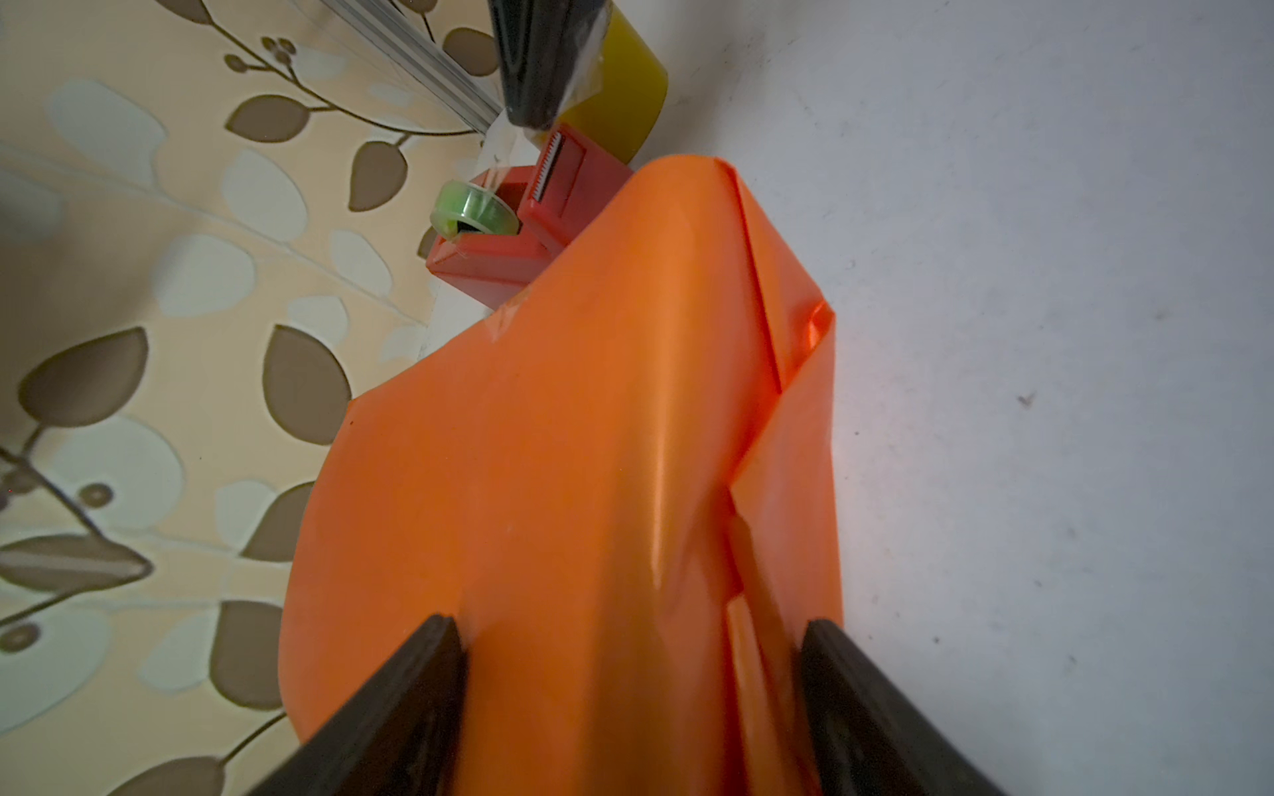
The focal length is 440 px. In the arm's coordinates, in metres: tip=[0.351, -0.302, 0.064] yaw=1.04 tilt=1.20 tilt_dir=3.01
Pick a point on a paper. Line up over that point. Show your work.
Paper: at (585, 449)
Going straight down, the gripper lands at: (631, 654)
Error right in the picture ≈ 0.016 m (measured in the arm's xy plane; from this camera angle, the point appears left of the landing spot)
Error up in the picture ≈ 0.030 m
Picture right, in the arm's axes = (cos(yaw), sin(yaw)) = (cos(1.04), sin(1.04)) = (0.506, 0.862)
Picture up, in the arm's axes = (-sin(yaw), cos(yaw)) = (-0.862, 0.506)
Move = error right · picture right + error up · picture up = 0.016 · (0.506, 0.862) + 0.030 · (-0.862, 0.506) = (-0.018, 0.029) m
New position = tip + move = (0.351, -0.302) + (-0.018, 0.029) = (0.333, -0.273) m
Distance to move = √((-0.018)² + 0.029²) = 0.034 m
Lined up before the move (within 0.02 m)? 0.034 ≥ 0.02, so no
